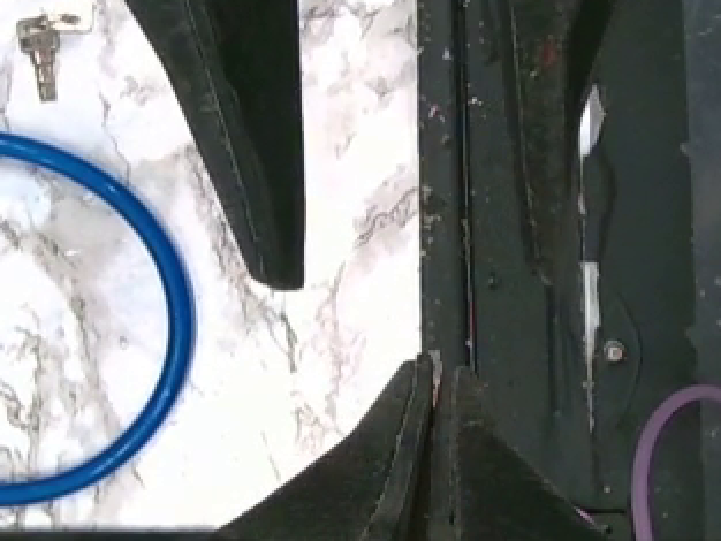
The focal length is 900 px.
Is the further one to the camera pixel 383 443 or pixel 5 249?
pixel 5 249

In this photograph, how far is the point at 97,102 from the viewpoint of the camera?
47.1 centimetres

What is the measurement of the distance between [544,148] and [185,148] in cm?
36.4

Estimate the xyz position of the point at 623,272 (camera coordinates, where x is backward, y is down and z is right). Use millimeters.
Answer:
(-479, 1, 143)

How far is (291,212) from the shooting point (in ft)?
0.511

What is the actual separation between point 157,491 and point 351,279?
0.144 meters

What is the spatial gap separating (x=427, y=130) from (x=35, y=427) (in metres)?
0.248

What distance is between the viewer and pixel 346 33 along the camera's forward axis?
1.563ft

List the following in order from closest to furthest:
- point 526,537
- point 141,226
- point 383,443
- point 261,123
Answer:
point 526,537 → point 383,443 → point 261,123 → point 141,226

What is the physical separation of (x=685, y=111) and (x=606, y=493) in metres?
0.214

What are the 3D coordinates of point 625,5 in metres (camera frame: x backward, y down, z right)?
(-0.481, -0.146, 0.145)

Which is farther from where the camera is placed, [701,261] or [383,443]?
[701,261]

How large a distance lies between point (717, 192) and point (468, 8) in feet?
0.558

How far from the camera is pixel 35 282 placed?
46.9cm

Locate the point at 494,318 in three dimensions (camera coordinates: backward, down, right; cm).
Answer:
(-47.9, 2.6, 7.2)

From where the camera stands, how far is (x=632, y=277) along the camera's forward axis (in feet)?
1.572

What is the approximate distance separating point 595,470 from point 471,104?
0.684ft

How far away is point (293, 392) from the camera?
47.3 cm

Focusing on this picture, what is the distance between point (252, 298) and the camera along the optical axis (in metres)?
0.472

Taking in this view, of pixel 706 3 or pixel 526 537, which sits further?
pixel 706 3

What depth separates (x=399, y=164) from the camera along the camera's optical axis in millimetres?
476

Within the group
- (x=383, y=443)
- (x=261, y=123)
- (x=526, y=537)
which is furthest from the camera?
(x=261, y=123)

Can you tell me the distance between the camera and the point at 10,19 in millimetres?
470
